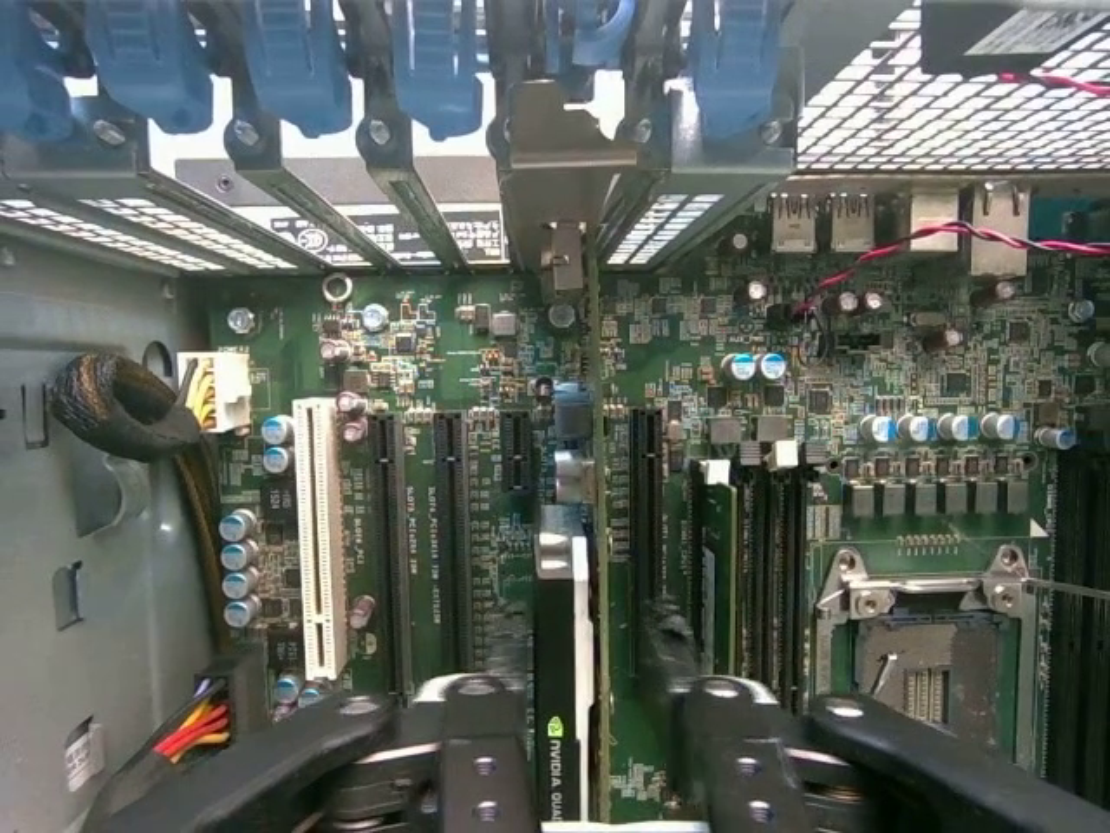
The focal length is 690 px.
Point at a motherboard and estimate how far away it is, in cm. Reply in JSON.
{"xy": [479, 469], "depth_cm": 21.9}
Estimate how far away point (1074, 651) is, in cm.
23.0
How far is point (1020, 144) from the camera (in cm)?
16.1
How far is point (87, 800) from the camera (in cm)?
16.2
